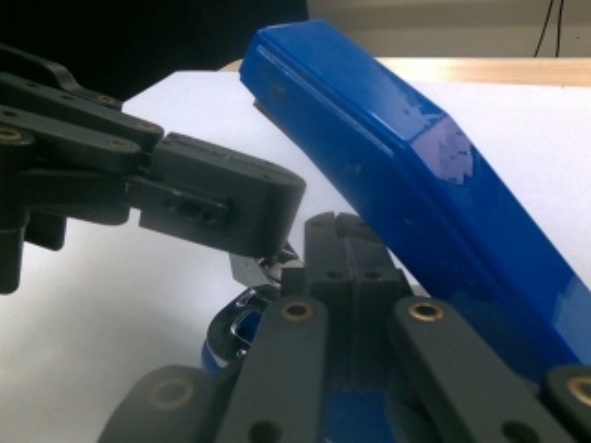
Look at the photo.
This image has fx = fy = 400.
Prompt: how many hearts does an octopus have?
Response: three hearts

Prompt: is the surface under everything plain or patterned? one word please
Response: plain

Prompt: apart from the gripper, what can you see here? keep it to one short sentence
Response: there's a long shiny blue object and some shiny metal parts over a white surface.

Prompt: Along the camera's viewing axis, how much farther is pixel (12, 418) than the point at (425, 185) in cm? A rough figure will do.
Response: 9 centimetres.

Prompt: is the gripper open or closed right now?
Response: at least partly open

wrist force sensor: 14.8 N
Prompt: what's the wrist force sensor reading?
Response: 14.8 N

